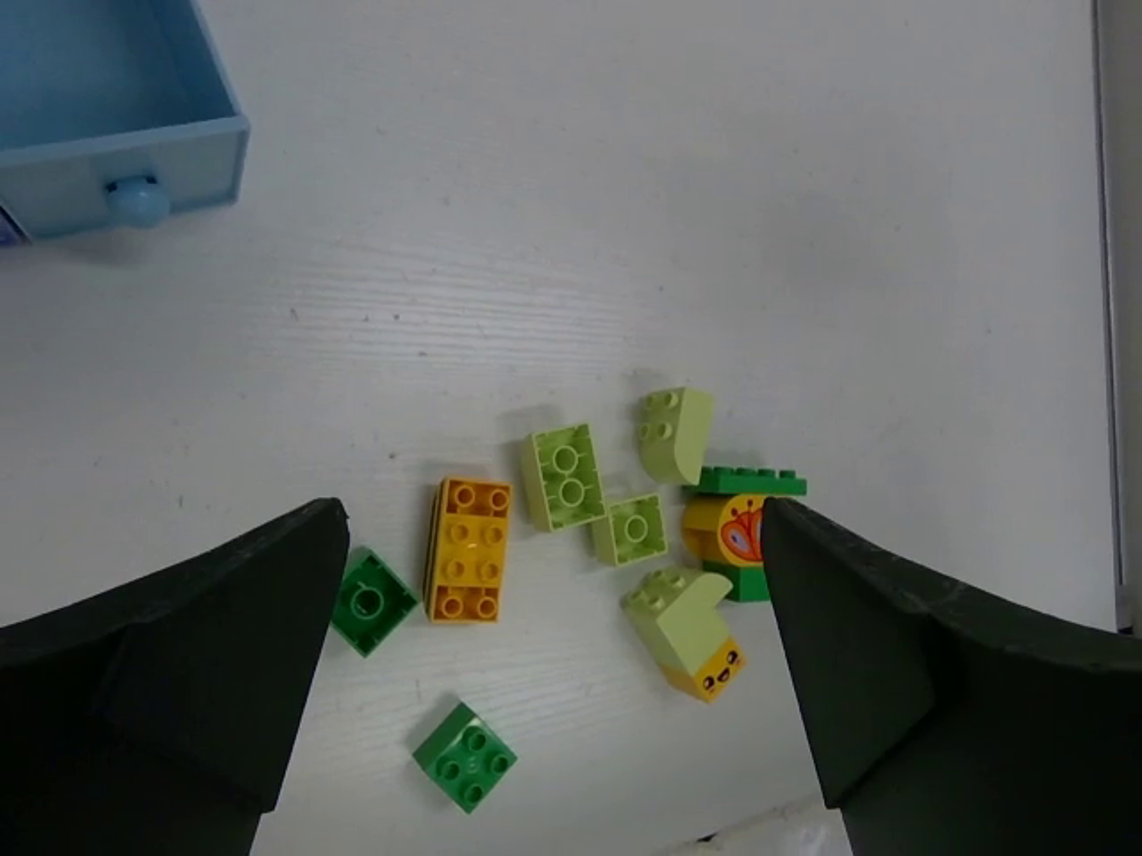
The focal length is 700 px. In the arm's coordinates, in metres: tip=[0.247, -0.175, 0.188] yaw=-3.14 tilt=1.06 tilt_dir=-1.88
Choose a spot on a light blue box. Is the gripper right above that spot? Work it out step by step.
Light blue box: at (129, 152)
Going straight down, the gripper lands at: (367, 507)
Error right in the image ≈ -0.089 m
Error up in the image ≈ 0.107 m
Image right, in the arm's axes = (cos(yaw), sin(yaw)) = (cos(-3.14), sin(-3.14)) = (-1.000, -0.002)
Image up, in the arm's axes = (-sin(yaw), cos(yaw)) = (0.002, -1.000)
Move = error right × image right + error up × image up = -0.089 × (-1.000, -0.002) + 0.107 × (0.002, -1.000) = (0.089, -0.107) m
Target = tip + move = (0.247, -0.175) + (0.089, -0.107) = (0.336, -0.282) m
Length of the move = √(0.089² + (-0.107)²) = 0.139 m
Lined up (within 0.02 m)? 0.139 ≥ 0.02, so no
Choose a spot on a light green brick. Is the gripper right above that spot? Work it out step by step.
Light green brick: at (675, 423)
Going straight down, the gripper lands at: (367, 507)
Error right in the image ≈ 0.145 m
Error up in the image ≈ 0.041 m
Image right, in the arm's axes = (cos(yaw), sin(yaw)) = (cos(-3.14), sin(-3.14)) = (-1.000, -0.002)
Image up, in the arm's axes = (-sin(yaw), cos(yaw)) = (0.002, -1.000)
Move = error right × image right + error up × image up = 0.145 × (-1.000, -0.002) + 0.041 × (0.002, -1.000) = (-0.145, -0.041) m
Target = tip + move = (0.247, -0.175) + (-0.145, -0.041) = (0.102, -0.216) m
Length of the move = √((-0.145)² + (-0.041)²) = 0.151 m
Lined up (within 0.02 m)? 0.151 ≥ 0.02, so no
